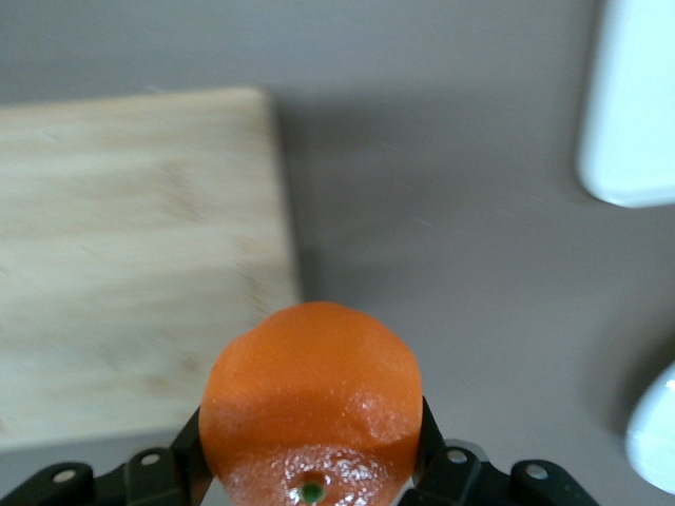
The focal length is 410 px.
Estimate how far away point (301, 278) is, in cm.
28.1
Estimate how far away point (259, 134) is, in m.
0.222
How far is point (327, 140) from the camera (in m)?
0.240
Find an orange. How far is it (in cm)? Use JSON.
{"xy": [310, 413], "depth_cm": 11.1}
